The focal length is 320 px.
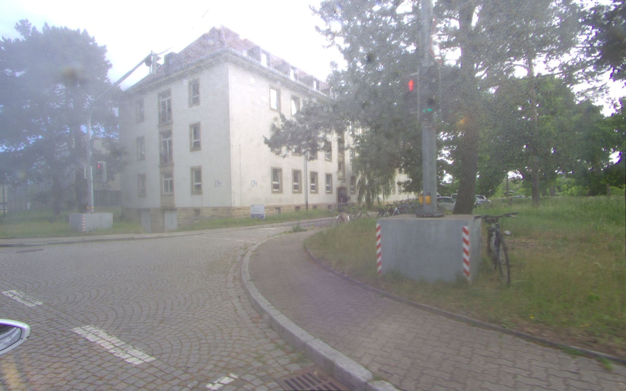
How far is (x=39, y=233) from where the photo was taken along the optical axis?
615 inches

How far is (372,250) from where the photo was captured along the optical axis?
7604 mm

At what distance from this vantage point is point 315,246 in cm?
914

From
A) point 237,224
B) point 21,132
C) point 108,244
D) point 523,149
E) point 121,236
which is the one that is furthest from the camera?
point 21,132

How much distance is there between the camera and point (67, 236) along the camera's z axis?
1510 centimetres

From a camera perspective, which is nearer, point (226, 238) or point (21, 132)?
point (226, 238)

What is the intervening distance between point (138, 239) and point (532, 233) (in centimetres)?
1474

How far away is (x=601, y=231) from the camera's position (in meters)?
9.07

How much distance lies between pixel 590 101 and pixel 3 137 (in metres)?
35.4

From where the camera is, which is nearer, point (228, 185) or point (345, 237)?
point (345, 237)

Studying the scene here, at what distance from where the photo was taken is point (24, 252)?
9858mm

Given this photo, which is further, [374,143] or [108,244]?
[374,143]

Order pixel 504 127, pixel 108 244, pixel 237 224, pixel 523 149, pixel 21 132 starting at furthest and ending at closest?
1. pixel 21 132
2. pixel 237 224
3. pixel 108 244
4. pixel 504 127
5. pixel 523 149

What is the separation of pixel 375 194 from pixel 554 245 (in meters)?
30.1

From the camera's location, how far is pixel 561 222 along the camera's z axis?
1084 centimetres

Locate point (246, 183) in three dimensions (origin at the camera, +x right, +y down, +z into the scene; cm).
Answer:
(-527, -136, 2527)

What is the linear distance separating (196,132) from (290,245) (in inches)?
794

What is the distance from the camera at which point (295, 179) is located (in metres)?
32.4

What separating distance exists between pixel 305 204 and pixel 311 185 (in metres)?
2.08

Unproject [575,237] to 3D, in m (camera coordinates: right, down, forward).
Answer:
(7.16, 0.95, 8.72)

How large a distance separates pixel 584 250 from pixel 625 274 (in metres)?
2.85

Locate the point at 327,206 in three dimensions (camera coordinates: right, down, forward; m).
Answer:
(1.54, 0.52, 35.32)

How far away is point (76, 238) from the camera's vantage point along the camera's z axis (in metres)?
14.5
